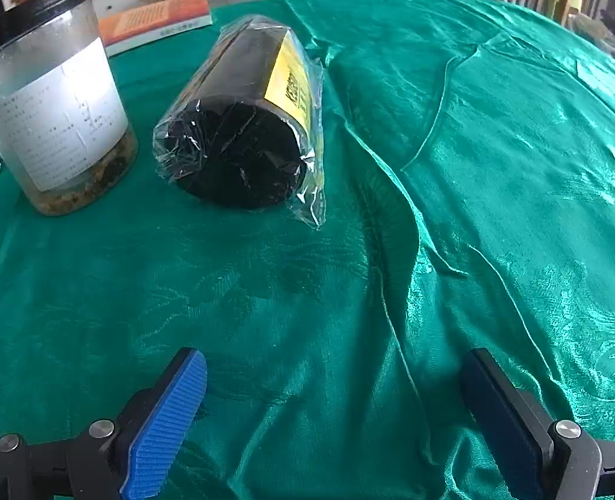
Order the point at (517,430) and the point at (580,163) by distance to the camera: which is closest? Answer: The point at (517,430).
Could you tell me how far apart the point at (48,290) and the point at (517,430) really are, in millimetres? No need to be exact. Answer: 191 millimeters.
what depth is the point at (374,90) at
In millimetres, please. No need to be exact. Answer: 225 millimeters.
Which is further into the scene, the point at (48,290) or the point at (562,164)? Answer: The point at (562,164).
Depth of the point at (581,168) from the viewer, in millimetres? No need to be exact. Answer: 175 millimeters.
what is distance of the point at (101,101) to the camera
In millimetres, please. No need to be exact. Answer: 159 millimeters.
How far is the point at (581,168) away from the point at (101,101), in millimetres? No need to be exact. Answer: 279 millimeters.
